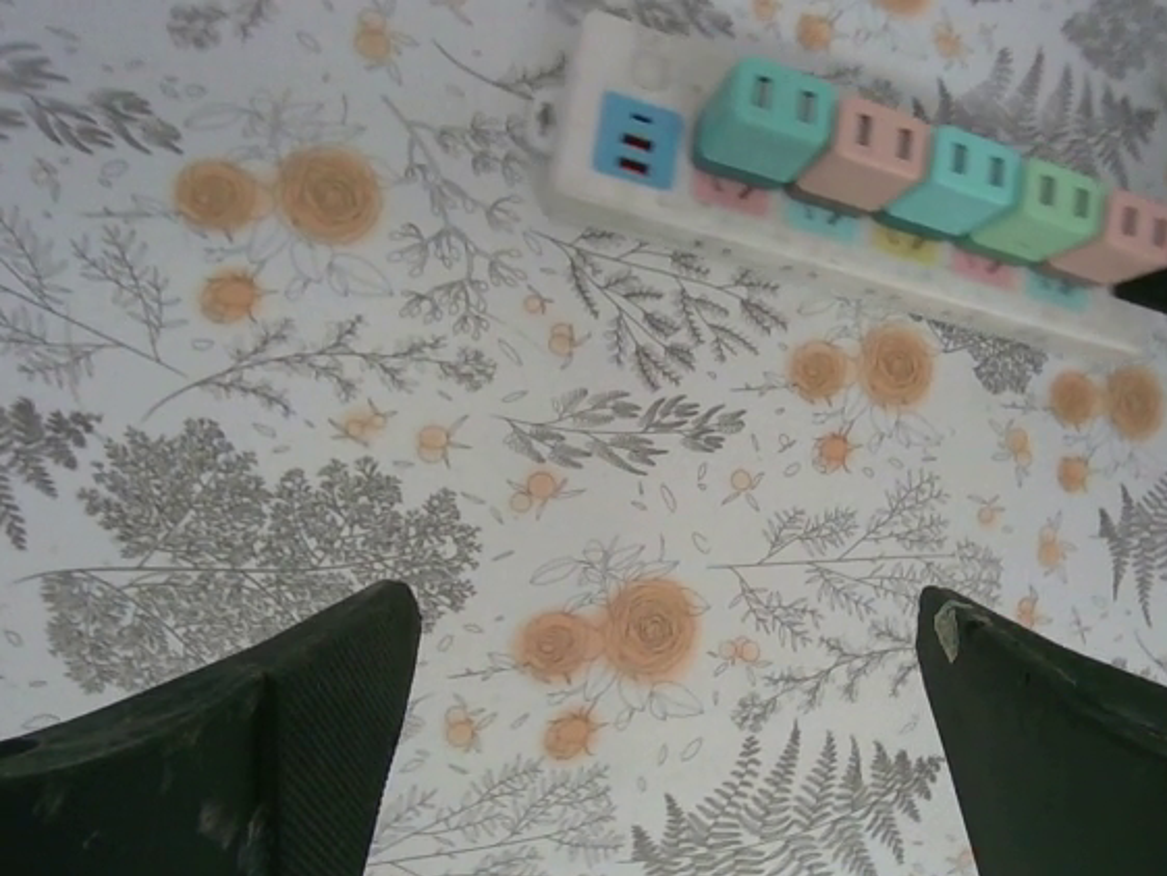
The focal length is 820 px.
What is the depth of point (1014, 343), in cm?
41.3
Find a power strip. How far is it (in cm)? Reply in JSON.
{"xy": [657, 77], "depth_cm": 33.4}
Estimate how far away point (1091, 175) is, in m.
0.429
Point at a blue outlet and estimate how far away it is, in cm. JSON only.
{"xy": [638, 135], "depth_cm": 32.9}
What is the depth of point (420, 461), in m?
0.330
